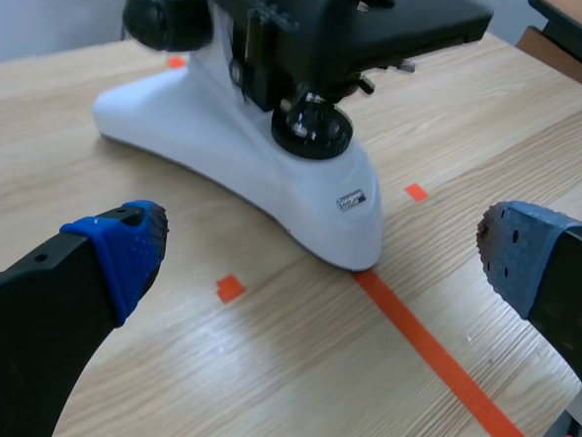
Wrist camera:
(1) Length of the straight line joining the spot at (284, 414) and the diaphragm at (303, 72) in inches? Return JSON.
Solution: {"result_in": 8.1}
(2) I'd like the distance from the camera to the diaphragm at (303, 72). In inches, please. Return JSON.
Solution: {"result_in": 7.4}
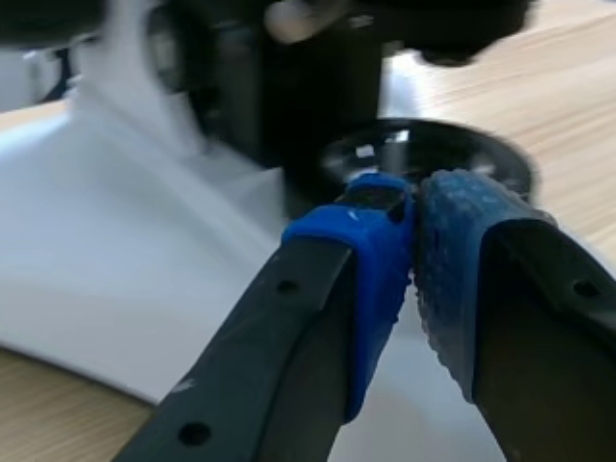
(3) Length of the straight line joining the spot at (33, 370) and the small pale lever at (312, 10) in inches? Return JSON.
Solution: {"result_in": 7.1}
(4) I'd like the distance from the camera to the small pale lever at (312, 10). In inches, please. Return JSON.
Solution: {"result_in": 4.7}
